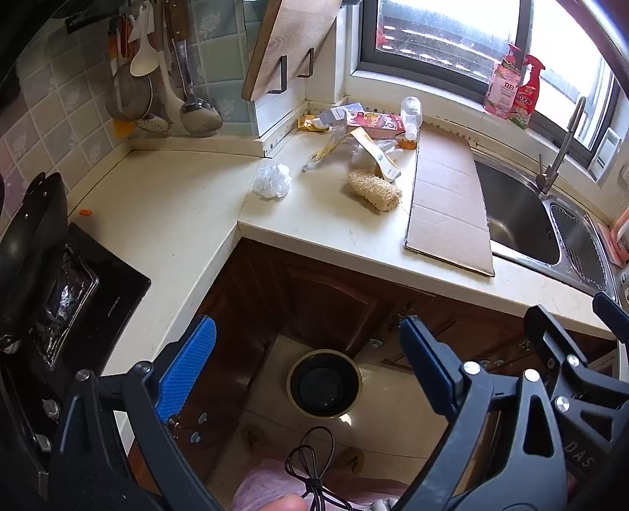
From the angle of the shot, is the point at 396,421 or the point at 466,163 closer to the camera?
the point at 466,163

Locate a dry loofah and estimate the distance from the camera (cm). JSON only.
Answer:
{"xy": [376, 190], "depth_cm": 43.2}

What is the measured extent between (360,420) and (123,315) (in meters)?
1.048

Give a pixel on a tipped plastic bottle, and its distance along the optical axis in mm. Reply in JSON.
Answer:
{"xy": [411, 112], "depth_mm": 538}

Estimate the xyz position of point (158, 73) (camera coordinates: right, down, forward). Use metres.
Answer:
(-0.365, -0.427, 0.387)

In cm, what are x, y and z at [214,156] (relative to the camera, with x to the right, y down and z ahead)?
(-25.0, -24.7, 57.4)

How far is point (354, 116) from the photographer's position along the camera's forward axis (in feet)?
1.749

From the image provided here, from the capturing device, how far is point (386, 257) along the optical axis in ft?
1.261

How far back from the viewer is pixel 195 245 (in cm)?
40.2

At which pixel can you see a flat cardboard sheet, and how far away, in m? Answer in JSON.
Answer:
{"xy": [448, 204], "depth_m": 0.454}

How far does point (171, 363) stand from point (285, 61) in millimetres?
535

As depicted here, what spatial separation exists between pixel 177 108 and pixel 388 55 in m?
0.785

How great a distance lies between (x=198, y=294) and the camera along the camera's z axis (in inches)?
14.59

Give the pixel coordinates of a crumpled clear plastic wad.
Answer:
[272, 180]

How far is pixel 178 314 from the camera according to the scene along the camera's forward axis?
32.6 centimetres

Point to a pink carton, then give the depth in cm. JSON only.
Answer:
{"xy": [376, 123], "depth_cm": 52.6}

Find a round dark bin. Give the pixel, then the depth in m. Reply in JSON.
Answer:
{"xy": [324, 382], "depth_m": 0.949}

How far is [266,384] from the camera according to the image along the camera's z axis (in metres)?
0.998

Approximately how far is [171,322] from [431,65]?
3.672 ft

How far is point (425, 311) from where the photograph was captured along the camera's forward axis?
18.15 inches

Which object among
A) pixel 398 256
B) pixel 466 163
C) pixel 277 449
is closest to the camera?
pixel 398 256

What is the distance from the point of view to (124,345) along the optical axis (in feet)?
0.930
